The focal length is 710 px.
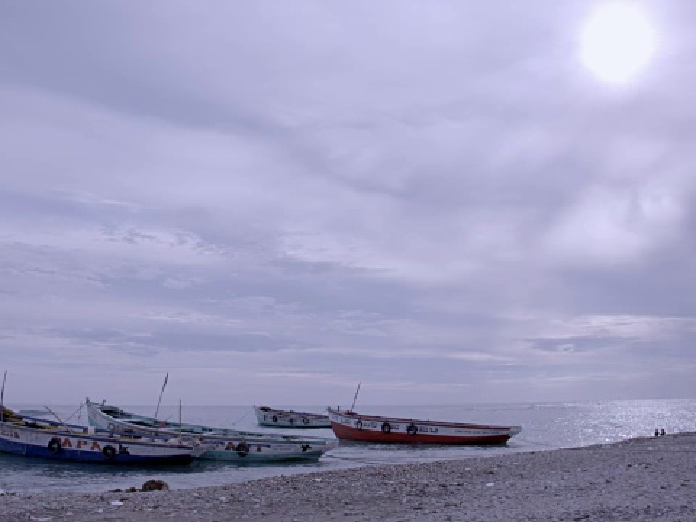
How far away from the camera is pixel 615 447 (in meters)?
29.7

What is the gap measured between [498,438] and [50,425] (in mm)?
30088

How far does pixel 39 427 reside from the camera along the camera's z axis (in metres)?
35.8

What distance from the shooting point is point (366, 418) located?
51942mm

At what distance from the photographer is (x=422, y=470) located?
21255 millimetres

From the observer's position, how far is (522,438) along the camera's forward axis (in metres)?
64.5

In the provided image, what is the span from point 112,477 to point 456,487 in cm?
1911

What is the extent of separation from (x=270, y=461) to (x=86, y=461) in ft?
29.2

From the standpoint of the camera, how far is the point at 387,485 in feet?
55.3

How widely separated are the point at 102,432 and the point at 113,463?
3.65 m

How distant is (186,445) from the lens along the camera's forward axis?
3207 centimetres

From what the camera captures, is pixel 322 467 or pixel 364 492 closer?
pixel 364 492

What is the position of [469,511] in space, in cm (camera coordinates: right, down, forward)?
(206, 428, 1238)

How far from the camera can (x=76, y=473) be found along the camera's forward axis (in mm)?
31388

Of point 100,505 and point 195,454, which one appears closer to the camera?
point 100,505

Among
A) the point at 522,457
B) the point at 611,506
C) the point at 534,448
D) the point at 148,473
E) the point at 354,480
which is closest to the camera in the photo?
the point at 611,506

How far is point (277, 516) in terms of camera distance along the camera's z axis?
42.3 ft

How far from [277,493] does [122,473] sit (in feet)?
60.7

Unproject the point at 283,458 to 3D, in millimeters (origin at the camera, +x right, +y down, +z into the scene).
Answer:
(-3259, 9951, 35843)

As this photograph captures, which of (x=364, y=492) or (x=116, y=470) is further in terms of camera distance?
(x=116, y=470)

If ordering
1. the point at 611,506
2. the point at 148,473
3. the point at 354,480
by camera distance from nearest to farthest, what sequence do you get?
the point at 611,506
the point at 354,480
the point at 148,473

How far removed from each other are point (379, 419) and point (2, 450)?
25.5 m

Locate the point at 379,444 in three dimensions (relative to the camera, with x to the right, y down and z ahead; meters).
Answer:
(2.18, 12.97, 50.80)
